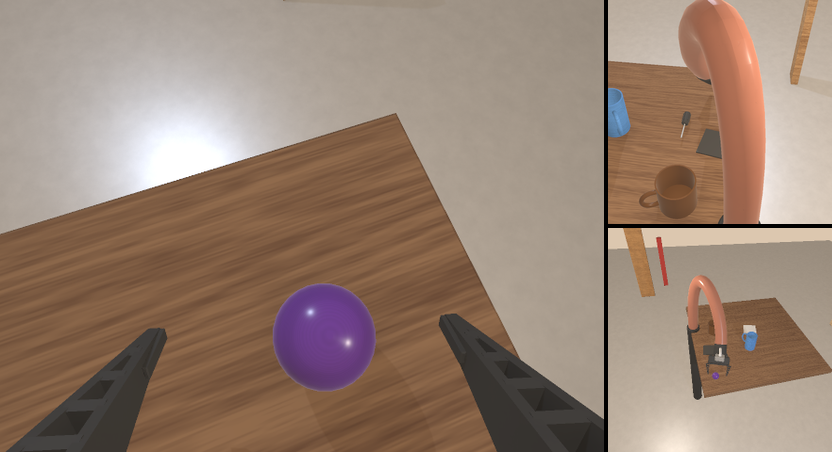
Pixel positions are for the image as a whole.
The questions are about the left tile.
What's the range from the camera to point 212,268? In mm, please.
About 163 mm
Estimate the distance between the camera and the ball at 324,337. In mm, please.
About 118 mm
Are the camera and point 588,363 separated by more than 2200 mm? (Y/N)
N
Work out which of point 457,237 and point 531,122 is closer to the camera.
Point 457,237
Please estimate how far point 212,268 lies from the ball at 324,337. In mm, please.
About 68 mm
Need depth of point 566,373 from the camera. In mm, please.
About 1057 mm
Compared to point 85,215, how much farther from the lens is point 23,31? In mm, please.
About 1152 mm
